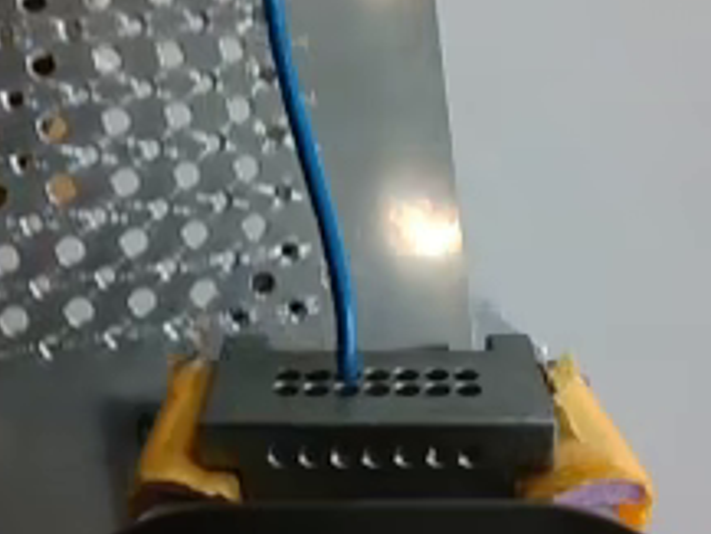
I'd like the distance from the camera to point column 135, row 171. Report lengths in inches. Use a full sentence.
The camera is separated from point column 135, row 171 by 12.6 in.
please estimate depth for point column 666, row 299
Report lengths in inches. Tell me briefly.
Point column 666, row 299 sits 16.0 in from the camera.
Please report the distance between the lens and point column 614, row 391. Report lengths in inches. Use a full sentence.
The picture puts point column 614, row 391 at a depth of 15.9 in.
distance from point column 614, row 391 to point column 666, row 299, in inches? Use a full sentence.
Going straight from point column 614, row 391 to point column 666, row 299 covers 1.7 in.
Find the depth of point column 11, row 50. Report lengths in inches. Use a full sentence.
Point column 11, row 50 lies at roughly 12.1 in from the camera.
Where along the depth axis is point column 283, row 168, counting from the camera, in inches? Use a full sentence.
Point column 283, row 168 lies at roughly 13.0 in from the camera.
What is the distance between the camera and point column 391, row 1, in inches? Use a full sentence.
The distance between the lens and point column 391, row 1 is 13.2 in.
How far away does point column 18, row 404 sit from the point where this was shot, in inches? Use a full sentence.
The distance from the camera to point column 18, row 404 is 12.4 in.
